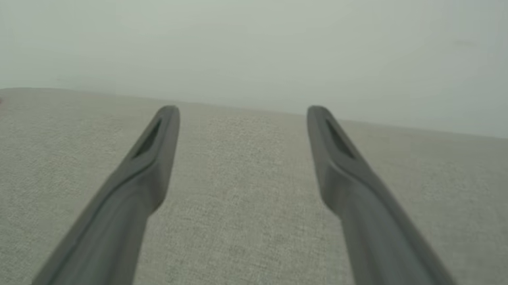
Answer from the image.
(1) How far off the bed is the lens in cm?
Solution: About 21.6 cm
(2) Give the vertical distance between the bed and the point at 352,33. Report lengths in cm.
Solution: About 6.6 cm
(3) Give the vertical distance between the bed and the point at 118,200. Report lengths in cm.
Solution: About 16.4 cm
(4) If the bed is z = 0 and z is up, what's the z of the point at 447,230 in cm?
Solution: About 0.0 cm
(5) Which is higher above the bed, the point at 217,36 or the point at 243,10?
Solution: The point at 243,10
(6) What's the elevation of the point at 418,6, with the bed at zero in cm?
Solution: About 11.4 cm
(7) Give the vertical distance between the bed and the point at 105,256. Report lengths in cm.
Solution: About 16.1 cm
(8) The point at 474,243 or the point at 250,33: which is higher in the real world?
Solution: The point at 250,33
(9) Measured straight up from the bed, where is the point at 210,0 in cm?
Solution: About 12.1 cm
